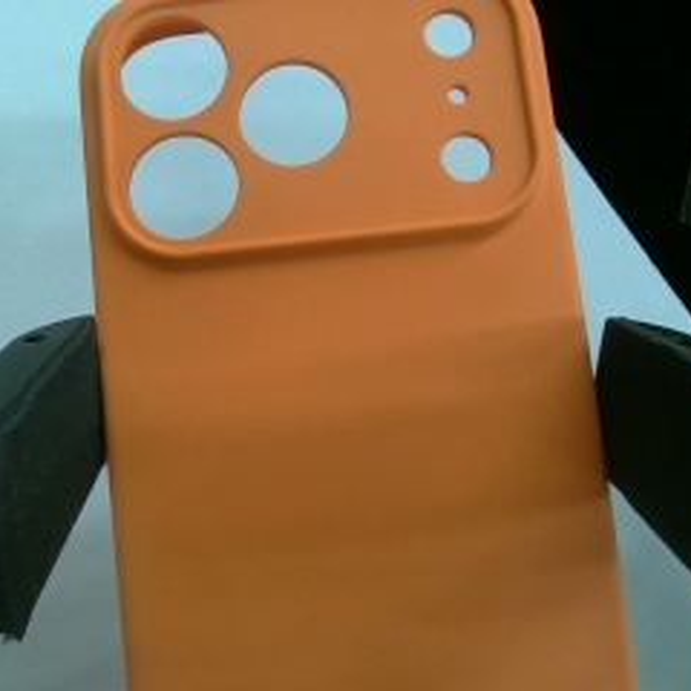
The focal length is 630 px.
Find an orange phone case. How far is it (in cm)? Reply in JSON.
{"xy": [364, 519], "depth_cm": 8.5}
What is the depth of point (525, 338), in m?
0.087
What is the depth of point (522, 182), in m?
0.090
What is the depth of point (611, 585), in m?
0.084
